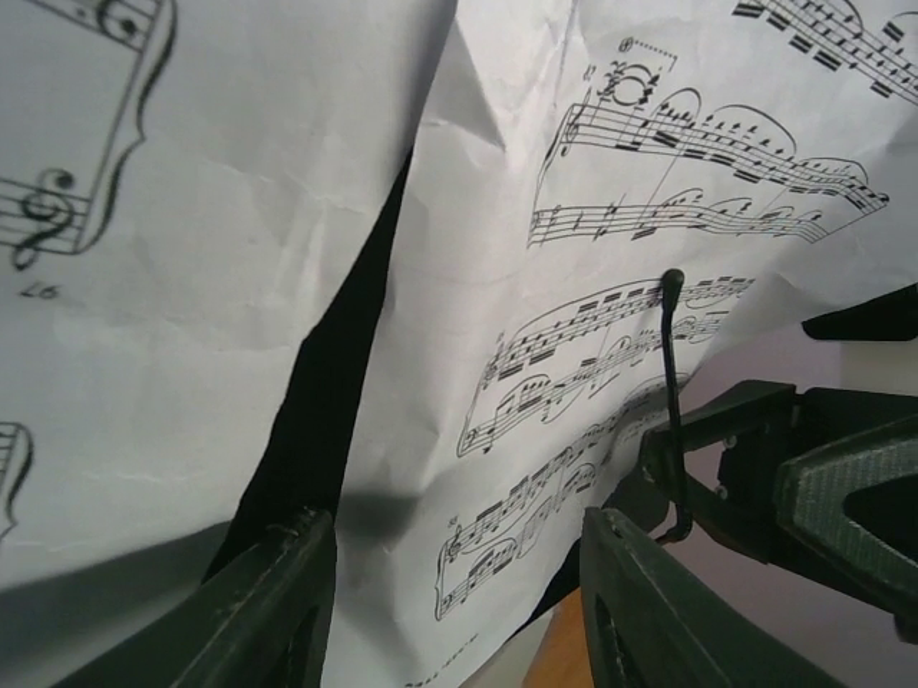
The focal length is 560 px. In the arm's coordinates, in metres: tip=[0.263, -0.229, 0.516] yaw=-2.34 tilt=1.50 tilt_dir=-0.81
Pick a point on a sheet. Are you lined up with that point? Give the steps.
Sheet: pixel (610, 144)
Where the gripper would land if lowered vertically: (381, 654)
Gap right in the picture: about 0.001 m
Gap up in the picture: about 0.035 m
Picture right, in the arm's axes = (cos(yaw), sin(yaw)) = (cos(-2.34), sin(-2.34)) = (-0.696, -0.718)
Picture up, in the arm's axes = (-sin(yaw), cos(yaw)) = (0.718, -0.696)
Move = gap right * picture right + gap up * picture up = 0.001 * (-0.696, -0.718) + 0.035 * (0.718, -0.696) = (0.024, -0.025) m
Goal = tip + move = (0.263, -0.229) + (0.024, -0.025) = (0.287, -0.254) m
Length of the move = sqrt(0.024^2 + (-0.025)^2) = 0.035 m
Lined up (within 0.02 m)? 0.035 >= 0.02, so no
